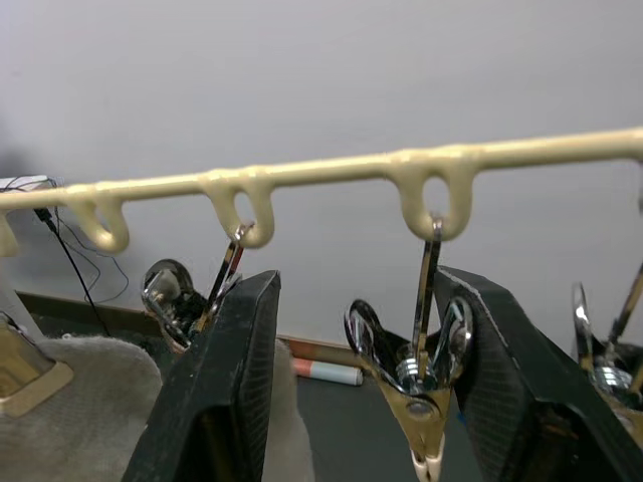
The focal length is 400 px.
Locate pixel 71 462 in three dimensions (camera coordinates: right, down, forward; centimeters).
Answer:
(-7.8, 7.0, 12.1)

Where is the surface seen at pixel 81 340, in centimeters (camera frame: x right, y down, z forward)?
(-7.4, 3.2, 11.9)

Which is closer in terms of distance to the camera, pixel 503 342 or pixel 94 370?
pixel 503 342

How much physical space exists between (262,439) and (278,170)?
5.1 centimetres

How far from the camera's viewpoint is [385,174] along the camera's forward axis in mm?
72

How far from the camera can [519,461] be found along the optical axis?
0.210ft

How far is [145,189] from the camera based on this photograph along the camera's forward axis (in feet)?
0.271

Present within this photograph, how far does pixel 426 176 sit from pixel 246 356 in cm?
4.4

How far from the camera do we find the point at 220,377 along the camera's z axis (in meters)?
0.061

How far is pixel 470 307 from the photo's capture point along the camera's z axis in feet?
0.260

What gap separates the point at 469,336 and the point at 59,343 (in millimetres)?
114

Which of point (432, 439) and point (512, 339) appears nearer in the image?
point (512, 339)

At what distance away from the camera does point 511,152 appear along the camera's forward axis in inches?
2.76

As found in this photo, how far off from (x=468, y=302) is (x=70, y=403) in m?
0.120

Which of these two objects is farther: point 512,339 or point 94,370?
point 94,370

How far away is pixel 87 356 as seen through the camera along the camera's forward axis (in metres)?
0.119

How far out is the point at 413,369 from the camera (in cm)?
8.1

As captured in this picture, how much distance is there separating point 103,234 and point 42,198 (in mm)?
16

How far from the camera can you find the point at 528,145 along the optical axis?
0.231ft

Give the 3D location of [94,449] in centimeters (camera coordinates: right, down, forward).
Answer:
(-7.3, 6.8, 12.4)

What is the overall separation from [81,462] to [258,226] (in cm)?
10.5
